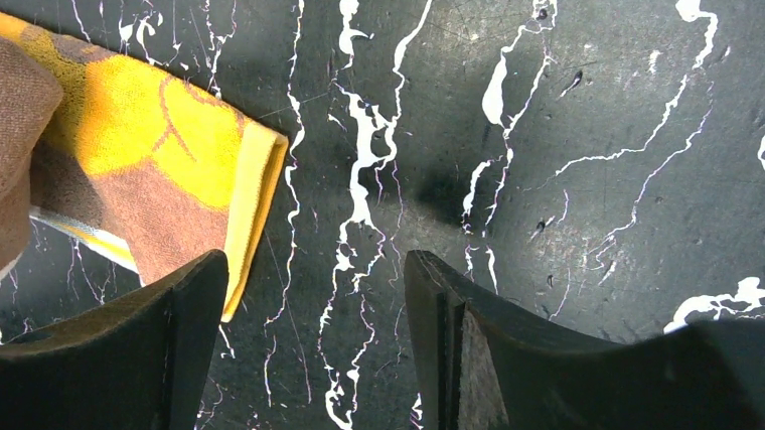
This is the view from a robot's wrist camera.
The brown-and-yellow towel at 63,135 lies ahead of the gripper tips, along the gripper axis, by 116 mm.
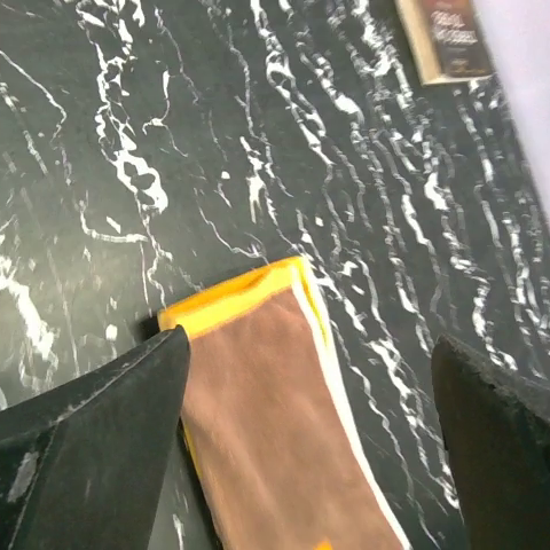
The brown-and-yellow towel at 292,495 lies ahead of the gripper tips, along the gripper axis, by 21 mm.
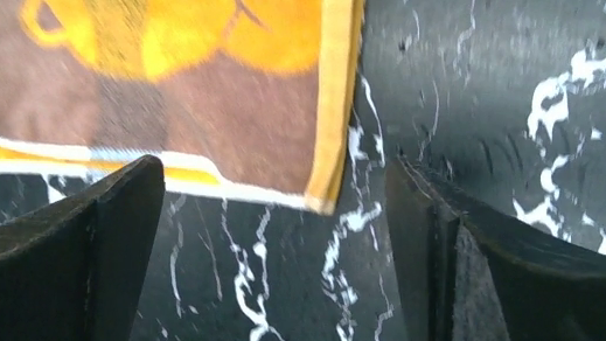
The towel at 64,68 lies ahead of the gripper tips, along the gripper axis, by 136 mm.
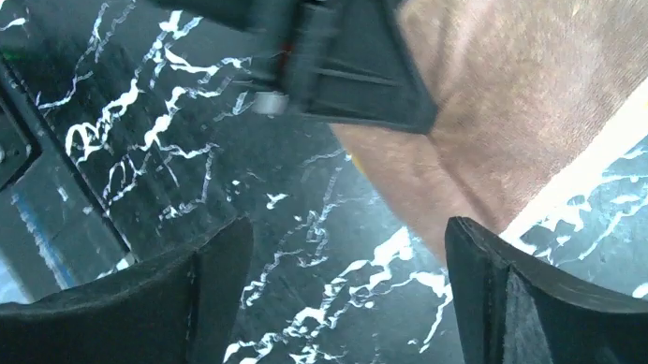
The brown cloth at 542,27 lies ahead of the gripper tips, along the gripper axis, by 95 mm.
